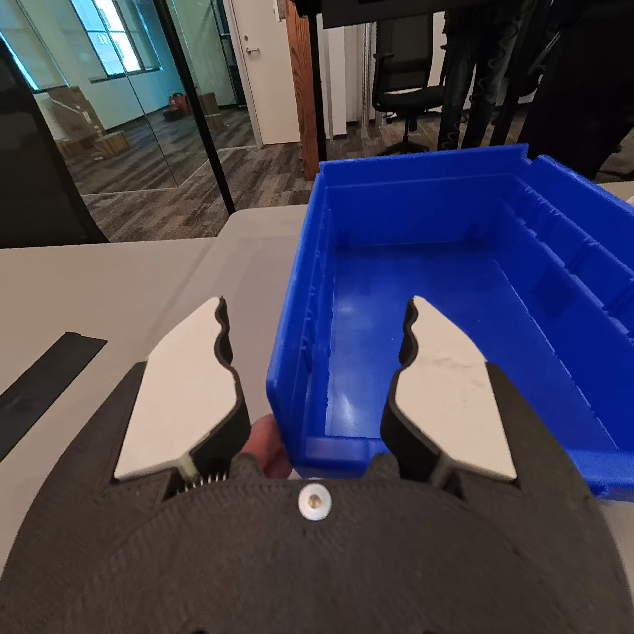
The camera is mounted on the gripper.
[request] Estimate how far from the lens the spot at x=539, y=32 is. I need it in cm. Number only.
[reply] 123.2
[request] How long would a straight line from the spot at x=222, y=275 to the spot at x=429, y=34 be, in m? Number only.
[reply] 2.906
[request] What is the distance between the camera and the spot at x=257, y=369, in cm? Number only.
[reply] 23.8
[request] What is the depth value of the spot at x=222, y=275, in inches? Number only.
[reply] 13.6
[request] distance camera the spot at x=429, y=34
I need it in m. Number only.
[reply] 2.057
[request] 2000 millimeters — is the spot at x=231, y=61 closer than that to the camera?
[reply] no
